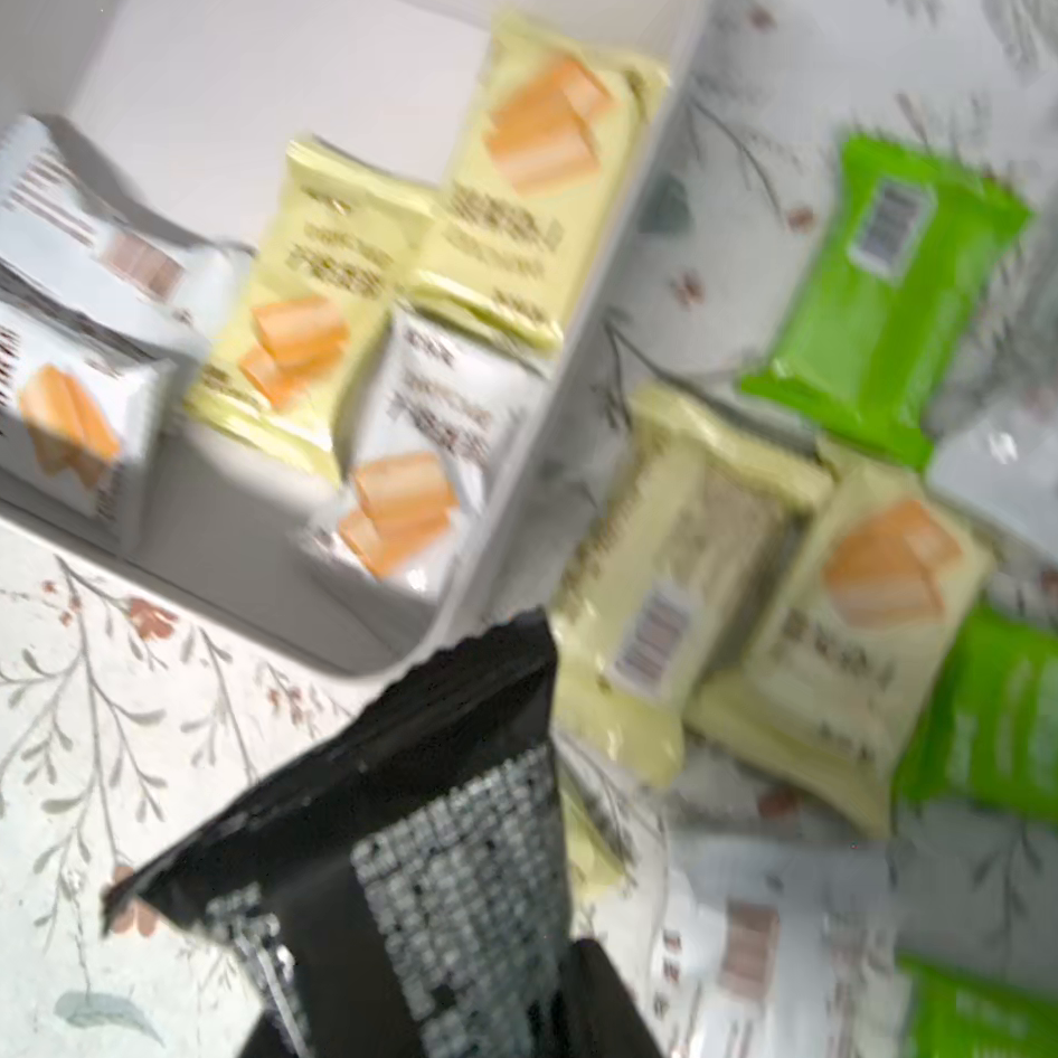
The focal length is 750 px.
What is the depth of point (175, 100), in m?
0.244
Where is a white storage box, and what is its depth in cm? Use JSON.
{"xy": [211, 24], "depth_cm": 24.7}
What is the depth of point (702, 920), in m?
0.184
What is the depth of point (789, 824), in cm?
19.6
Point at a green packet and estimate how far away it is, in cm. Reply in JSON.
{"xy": [927, 219], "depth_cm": 20.0}
